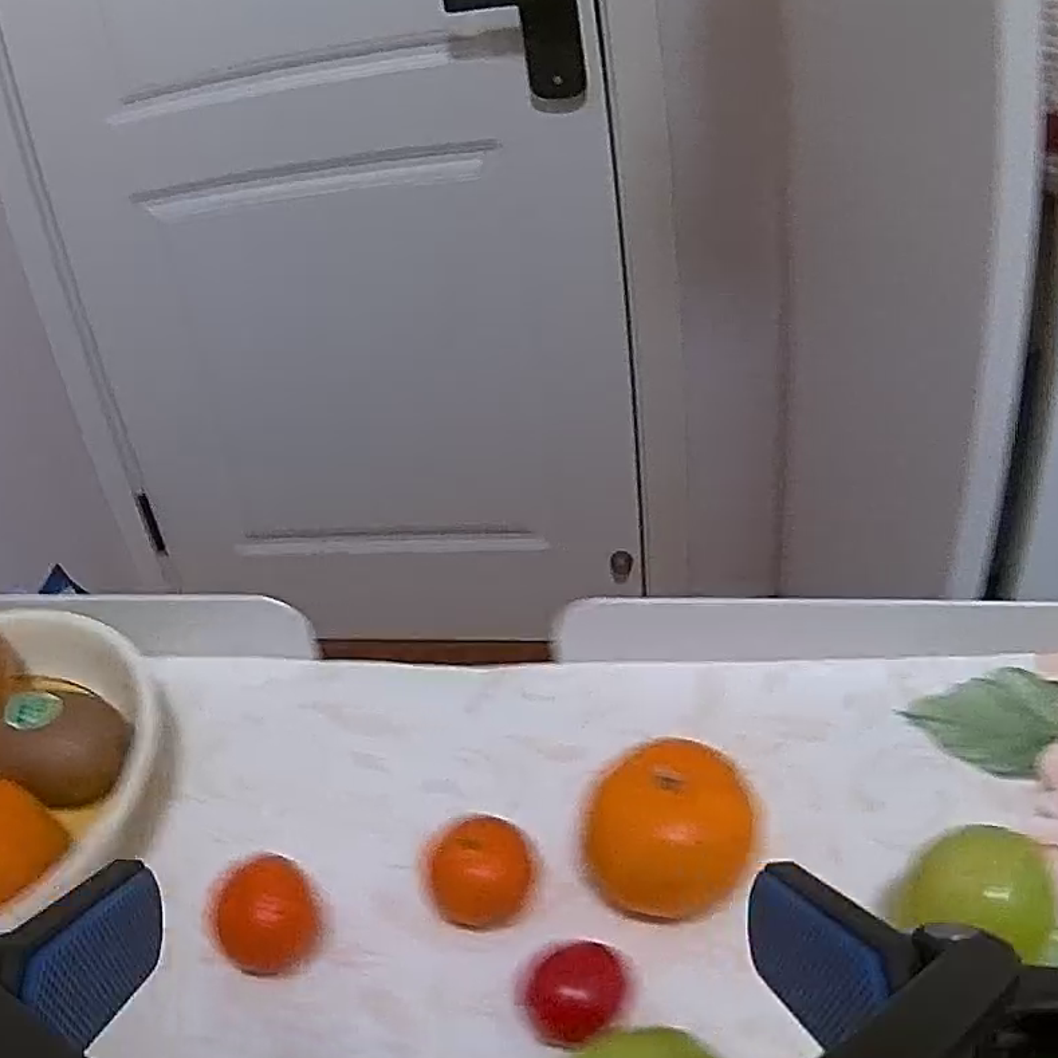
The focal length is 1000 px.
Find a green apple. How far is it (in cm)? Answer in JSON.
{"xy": [988, 880], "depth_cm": 24.4}
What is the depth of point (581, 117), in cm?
102.9
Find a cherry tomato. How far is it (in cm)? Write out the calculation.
Location: (571, 995)
Edges: (527, 1015), (625, 966)
Span in the image = sqrt((625 - 527)^2 + (1015 - 966)^2) = 110 px
Real span: about 3.2 cm
Depth = focal length * real span / span in the image = 1000 * 3.2 / 110 = 29.1 cm
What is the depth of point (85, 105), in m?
1.108
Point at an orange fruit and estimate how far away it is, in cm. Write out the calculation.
Location: (669, 819)
Edges: (665, 919), (674, 740)
Span in the image = sqrt((674 - 665)^2 + (919 - 740)^2) = 179 px
Real span: about 5.7 cm
Depth = focal length * real span / span in the image = 1000 * 5.7 / 179 = 31.8 cm
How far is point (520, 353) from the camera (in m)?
1.248
